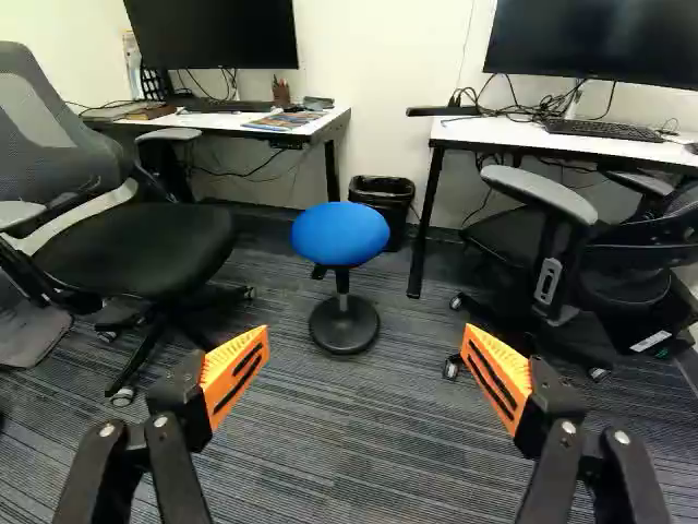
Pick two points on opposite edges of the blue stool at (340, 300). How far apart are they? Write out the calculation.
Physical size ≈ 60.0 cm
Endpoints: (340, 202), (340, 354)
Size in the image = 354 − 202 = 152 px
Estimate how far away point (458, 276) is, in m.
1.489
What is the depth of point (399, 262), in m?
1.596
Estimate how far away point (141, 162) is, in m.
0.962
